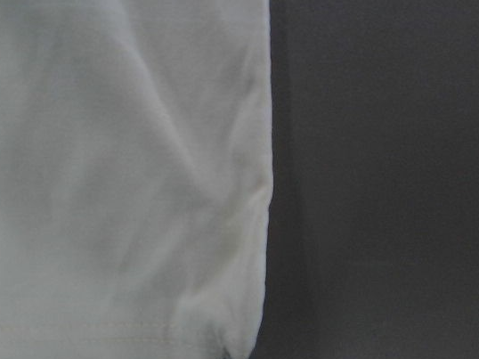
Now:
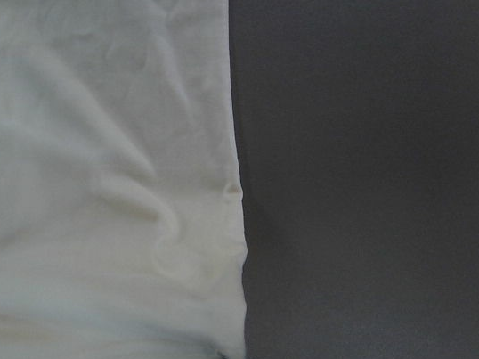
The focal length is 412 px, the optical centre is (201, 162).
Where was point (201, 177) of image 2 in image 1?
[212, 37]
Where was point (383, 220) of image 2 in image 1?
[467, 122]
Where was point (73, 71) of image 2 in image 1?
out of view
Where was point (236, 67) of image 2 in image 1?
out of view
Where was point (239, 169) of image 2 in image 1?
[269, 31]
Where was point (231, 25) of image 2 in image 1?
out of view
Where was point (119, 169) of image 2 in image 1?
[87, 15]
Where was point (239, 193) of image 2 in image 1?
[265, 67]
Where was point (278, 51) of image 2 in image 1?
out of view
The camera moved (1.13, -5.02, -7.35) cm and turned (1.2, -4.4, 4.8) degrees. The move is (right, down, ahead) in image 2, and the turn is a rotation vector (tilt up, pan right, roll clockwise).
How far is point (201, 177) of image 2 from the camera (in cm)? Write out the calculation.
Match in image 1: (212, 37)
Lens distortion: small
Corrected for the turn = (212, 37) rotated by (-1.2, 4.4, -4.8) degrees = (233, 44)
Shift in y = 44 - 177 = -133 px
Pixels from centre = 44 - 162 = -118 px
Depth = (focal length · move down - pixels from centre · move ahead) / shift = (412 · (-5.02) - (-118) · (-7.35)) / (-133) = (-2068.24 - 867.3) / (-133) = -2935.54 / (-133) = 22.1 cm
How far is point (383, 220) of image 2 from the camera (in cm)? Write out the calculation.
Match in image 1: (467, 122)
Lens distortion: small
Corrected for the turn = (467, 122) rotated by (-1.2, 4.4, -4.8) degrees = (509, 104)
Shift in x = 509 - 383 = 126 px
Pixels from centre = 509 - 201 = 308 px
Depth = (focal length · move right - pixels from centre · move ahead) / shift = (412 · 1.13 - 308 · (-7.35)) / 126 = (465.56 - (-2263.8)) / 126 = 2729.36 / 126 = 21.7 cm
